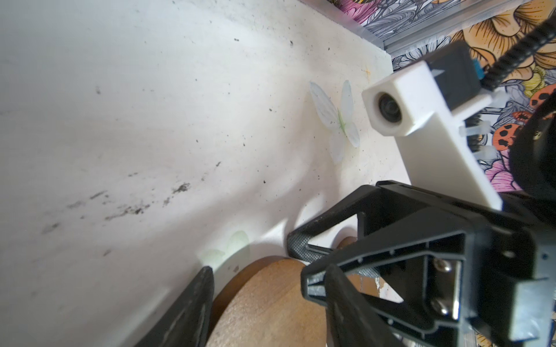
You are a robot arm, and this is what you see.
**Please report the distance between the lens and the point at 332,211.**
The z-distance from the camera to the point at 332,211 is 14.2cm.

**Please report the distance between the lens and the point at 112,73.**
The z-distance from the camera to the point at 112,73 is 7.9cm.

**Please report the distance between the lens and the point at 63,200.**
The z-distance from the camera to the point at 63,200 is 6.6cm.

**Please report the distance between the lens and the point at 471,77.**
The z-distance from the camera to the point at 471,77 is 10.2cm.

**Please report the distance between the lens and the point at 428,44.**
The z-distance from the camera to the point at 428,44 is 45.7cm.

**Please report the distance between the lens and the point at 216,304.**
The z-distance from the camera to the point at 216,304 is 9.5cm.

